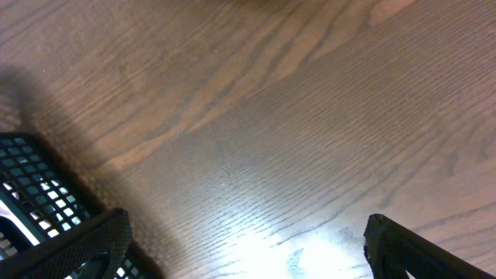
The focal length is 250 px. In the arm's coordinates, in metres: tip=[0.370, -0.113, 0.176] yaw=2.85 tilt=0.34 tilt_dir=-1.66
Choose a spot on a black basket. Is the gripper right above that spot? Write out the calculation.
Black basket: at (50, 204)
Going straight down, the gripper lands at: (258, 153)
Error right in the picture ≈ -0.213 m
Error up in the picture ≈ -0.050 m
Picture right, in the arm's axes = (cos(yaw), sin(yaw)) = (cos(2.85), sin(2.85)) = (-0.958, 0.287)
Picture up, in the arm's axes = (-sin(yaw), cos(yaw)) = (-0.287, -0.958)
Move = error right × picture right + error up × picture up = -0.213 × (-0.958, 0.287) + (-0.050) × (-0.287, -0.958) = (0.218, -0.013) m
Target = tip + move = (0.370, -0.113) + (0.218, -0.013) = (0.588, -0.126) m
Length of the move = √(0.218² + (-0.013)²) = 0.218 m
Lined up (within 0.02 m)? 0.218 ≥ 0.02, so no
